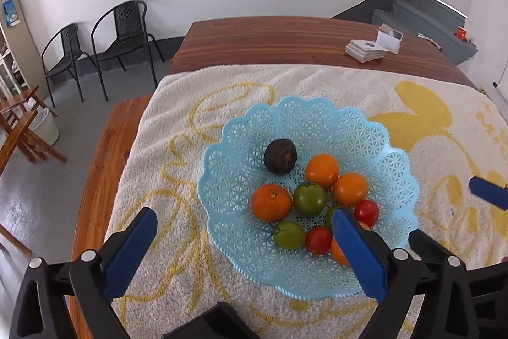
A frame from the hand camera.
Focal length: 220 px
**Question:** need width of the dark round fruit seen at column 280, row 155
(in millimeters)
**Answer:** ~38 millimeters.

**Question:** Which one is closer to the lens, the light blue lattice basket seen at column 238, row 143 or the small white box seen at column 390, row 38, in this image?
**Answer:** The light blue lattice basket.

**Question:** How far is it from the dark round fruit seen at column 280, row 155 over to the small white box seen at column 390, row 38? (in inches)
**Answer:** ~21.5 inches.

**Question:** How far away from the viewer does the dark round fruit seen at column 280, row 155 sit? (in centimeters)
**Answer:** ~22.9 centimeters.

